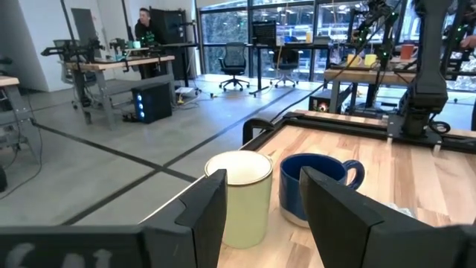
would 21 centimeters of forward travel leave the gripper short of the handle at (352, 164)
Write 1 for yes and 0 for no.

1

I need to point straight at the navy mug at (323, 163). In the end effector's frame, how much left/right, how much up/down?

131 millimeters to the right, then 130 millimeters down.

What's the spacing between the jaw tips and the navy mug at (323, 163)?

334 millimeters.

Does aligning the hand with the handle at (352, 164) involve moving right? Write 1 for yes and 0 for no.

1

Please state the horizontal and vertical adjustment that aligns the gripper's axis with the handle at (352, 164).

181 millimeters to the right, then 129 millimeters down.

